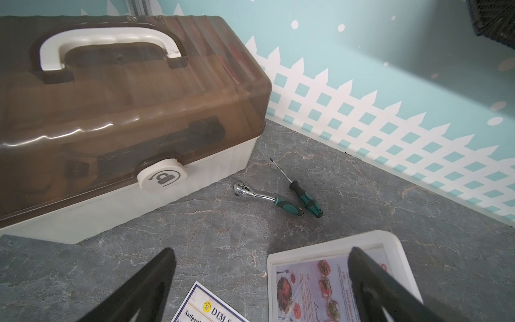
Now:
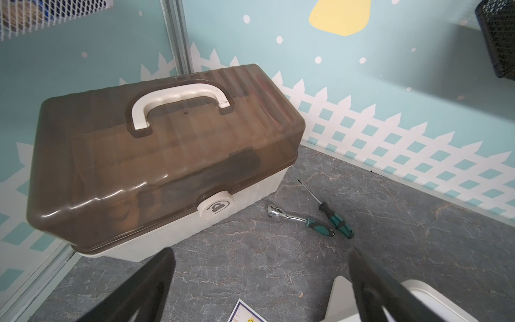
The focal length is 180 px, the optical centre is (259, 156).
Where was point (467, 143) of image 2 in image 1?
[436, 125]
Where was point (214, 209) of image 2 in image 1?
[160, 181]
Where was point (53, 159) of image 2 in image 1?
out of view
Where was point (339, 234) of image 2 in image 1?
[308, 213]
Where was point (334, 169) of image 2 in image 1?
[309, 148]
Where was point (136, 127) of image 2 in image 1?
[44, 68]
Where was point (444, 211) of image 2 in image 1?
[410, 192]
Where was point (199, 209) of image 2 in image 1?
[139, 179]
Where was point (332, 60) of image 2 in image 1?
[309, 26]
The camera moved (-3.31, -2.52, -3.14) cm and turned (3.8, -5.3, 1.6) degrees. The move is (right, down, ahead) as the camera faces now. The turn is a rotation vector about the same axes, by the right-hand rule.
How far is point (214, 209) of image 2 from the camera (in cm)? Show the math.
Same point in image 1: (160, 181)
Lens distortion: small
Corrected for the turn = (160, 181) rotated by (-3.8, 5.3, -1.6) degrees = (181, 194)
Shift in x = 181 - 214 = -33 px
Pixels from centre = 181 - 259 = -78 px
Depth = (focal length * move right - pixels from centre * move ahead) / shift = (180 * (-3.31) - (-78) * (-3.14)) / (-33) = (-595.8 - 244.92) / (-33) = -840.72 / (-33) = 25.5 cm
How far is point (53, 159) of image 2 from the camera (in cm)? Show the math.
Same point in image 1: out of view, so can't triangulate
Estimated depth ≈ 17.9 cm
